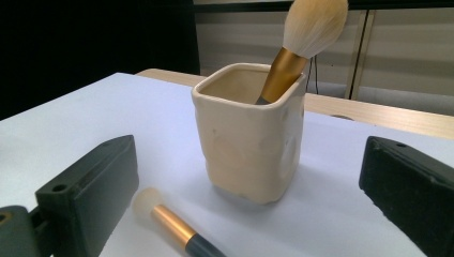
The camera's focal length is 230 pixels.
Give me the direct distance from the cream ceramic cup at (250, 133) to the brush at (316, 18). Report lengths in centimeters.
9.3cm
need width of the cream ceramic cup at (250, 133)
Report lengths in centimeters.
9.3cm
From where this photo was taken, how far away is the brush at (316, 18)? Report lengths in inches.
6.3in
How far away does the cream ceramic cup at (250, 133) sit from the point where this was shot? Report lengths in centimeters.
17.3cm
